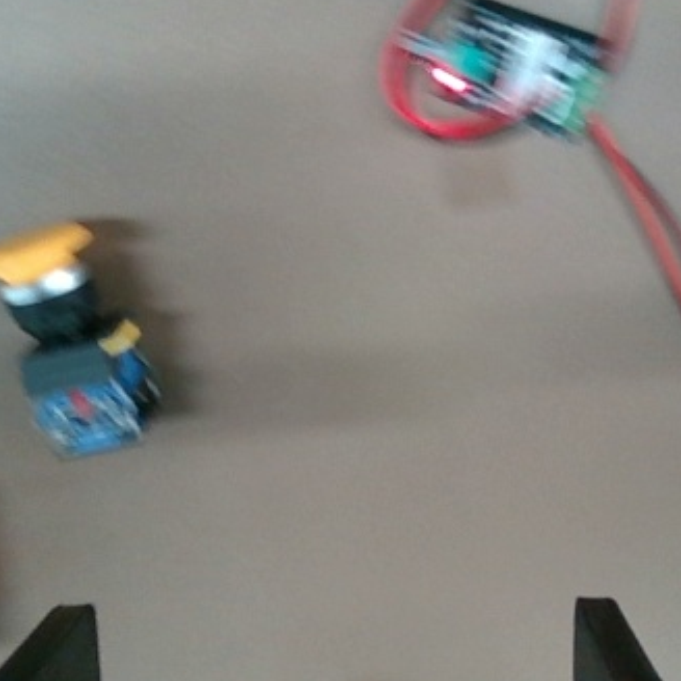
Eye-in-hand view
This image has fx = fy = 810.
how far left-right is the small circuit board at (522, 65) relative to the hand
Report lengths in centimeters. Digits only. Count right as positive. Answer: 5.2
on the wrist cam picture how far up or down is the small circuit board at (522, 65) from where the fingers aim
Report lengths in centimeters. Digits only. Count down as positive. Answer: -13.4
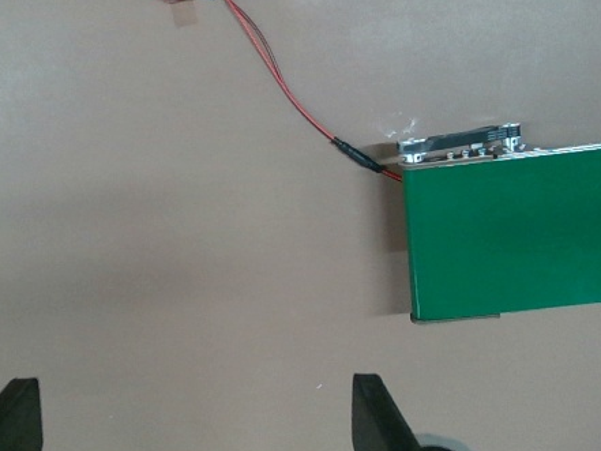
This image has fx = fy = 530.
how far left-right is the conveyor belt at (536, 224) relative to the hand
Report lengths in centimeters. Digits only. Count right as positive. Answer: 28.9
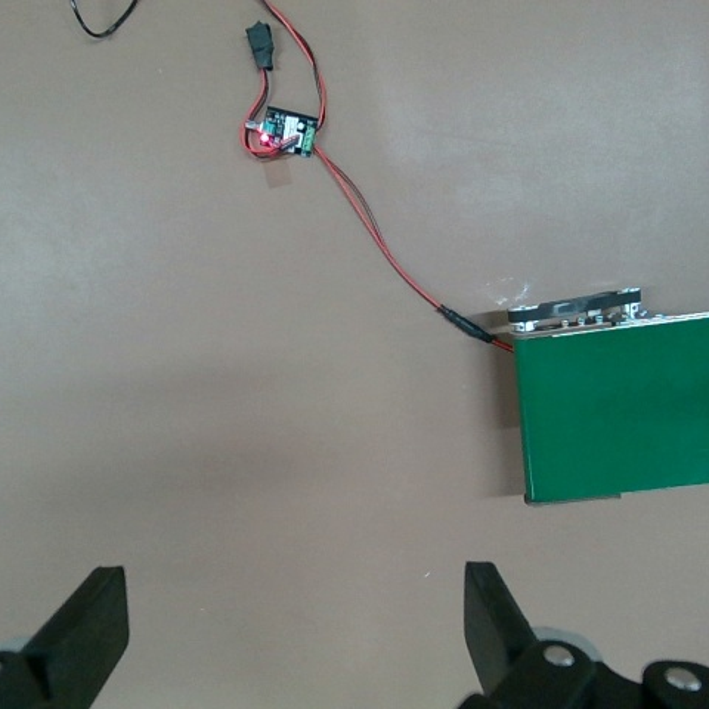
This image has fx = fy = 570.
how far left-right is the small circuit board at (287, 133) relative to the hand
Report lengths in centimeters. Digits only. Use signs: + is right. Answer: -3.4
